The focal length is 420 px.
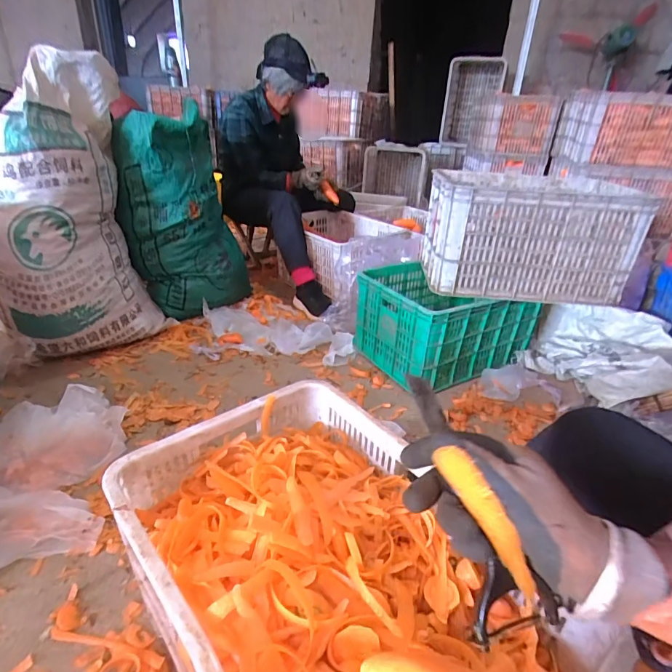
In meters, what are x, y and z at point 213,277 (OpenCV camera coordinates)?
(-0.424, -0.203, 1.452)

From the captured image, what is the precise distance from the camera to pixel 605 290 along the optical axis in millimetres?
1073

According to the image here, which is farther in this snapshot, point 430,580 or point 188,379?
point 188,379

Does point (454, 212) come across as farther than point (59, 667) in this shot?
Yes

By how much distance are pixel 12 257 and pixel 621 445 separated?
1.326 m

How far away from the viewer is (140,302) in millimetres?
1343

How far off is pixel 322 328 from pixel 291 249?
1.298ft

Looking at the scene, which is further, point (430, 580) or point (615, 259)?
point (615, 259)

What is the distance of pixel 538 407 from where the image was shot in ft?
3.685

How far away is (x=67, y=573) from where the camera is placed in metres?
0.684

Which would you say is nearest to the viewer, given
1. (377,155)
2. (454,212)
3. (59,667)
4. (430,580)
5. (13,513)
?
(430,580)

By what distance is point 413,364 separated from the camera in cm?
113.6

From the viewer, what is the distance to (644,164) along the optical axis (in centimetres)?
159.8

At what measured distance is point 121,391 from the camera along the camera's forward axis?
1116 mm

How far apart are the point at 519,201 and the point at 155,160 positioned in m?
1.014

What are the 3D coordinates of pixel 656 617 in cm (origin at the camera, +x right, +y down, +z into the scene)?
(19.6, 17.2, 25.6)

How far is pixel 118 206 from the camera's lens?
1305 mm

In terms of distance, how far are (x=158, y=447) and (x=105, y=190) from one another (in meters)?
0.952

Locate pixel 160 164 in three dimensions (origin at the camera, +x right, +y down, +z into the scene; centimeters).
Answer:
(-52.1, -51.0, 124.3)

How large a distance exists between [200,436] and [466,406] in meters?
0.741

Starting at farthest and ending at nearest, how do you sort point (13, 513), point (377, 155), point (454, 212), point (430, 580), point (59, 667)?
point (377, 155) > point (454, 212) > point (13, 513) > point (59, 667) > point (430, 580)

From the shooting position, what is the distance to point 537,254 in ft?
3.435

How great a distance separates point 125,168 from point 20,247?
1.272 ft
